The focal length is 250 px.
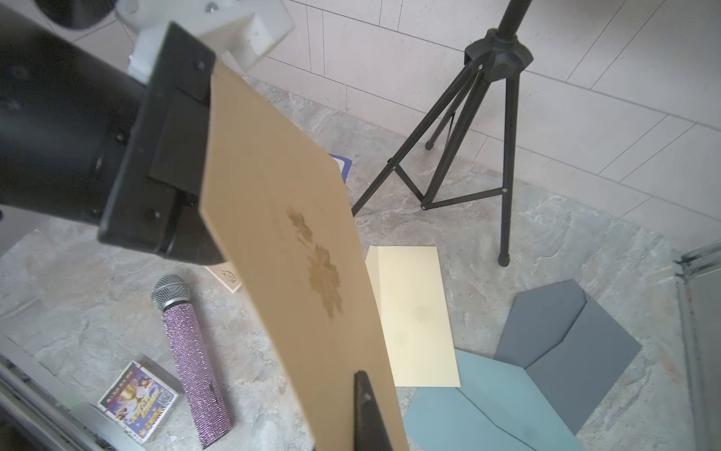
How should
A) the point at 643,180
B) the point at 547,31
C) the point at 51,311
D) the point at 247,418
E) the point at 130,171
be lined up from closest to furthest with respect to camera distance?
1. the point at 130,171
2. the point at 247,418
3. the point at 547,31
4. the point at 51,311
5. the point at 643,180

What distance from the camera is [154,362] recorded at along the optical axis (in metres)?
0.38

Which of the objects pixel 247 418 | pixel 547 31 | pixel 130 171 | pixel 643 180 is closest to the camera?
pixel 130 171

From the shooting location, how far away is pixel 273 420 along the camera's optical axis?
354mm

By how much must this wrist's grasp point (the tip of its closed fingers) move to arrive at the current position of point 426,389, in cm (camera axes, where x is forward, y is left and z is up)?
(28.1, -11.5, -15.8)

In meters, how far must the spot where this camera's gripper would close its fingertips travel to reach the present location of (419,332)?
0.35

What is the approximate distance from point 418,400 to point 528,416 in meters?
0.16

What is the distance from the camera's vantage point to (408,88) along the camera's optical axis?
0.54 m

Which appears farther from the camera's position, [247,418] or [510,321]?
[510,321]

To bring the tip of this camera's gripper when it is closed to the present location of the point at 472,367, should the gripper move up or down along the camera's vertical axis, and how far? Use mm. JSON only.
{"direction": "down", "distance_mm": 134}

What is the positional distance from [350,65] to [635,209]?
65.4 cm

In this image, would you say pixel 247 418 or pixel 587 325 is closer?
pixel 247 418

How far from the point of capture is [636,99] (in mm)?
395

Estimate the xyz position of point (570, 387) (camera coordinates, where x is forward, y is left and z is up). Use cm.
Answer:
(38.3, -33.7, -21.0)

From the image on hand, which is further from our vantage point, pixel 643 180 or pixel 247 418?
pixel 643 180

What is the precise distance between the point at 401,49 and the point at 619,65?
0.34m

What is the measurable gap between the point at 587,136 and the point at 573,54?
0.483ft

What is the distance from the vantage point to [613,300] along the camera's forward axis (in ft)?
1.48

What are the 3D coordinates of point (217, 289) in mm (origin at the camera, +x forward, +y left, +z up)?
(437, 228, -82)

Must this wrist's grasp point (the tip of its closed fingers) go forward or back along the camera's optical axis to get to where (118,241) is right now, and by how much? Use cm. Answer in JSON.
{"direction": "back", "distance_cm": 1.8}

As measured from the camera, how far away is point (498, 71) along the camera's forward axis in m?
0.27

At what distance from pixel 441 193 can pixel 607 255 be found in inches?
13.18

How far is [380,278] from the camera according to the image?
45.5 cm

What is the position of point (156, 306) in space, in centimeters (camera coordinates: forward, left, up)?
(42.0, 32.0, -10.3)

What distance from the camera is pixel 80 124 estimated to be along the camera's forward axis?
0.248 ft

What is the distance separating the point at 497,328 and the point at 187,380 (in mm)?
474

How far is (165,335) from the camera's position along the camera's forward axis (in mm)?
400
